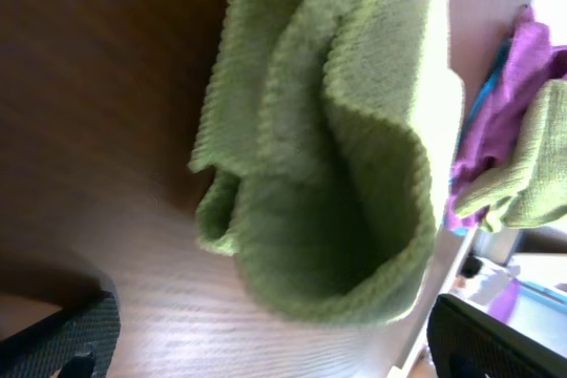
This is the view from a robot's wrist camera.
### Taking the green cloth located at (331, 116) as the fixed target, in which direction, right or left, must the purple cloth located at (541, 62) travel within the frame? Return JSON.
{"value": "left"}

### Depth check: is the purple cloth located at (541, 62) closer to or farther from the camera than the green cloth located at (331, 116) is? Answer closer or farther. Return JSON.
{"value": "farther"}

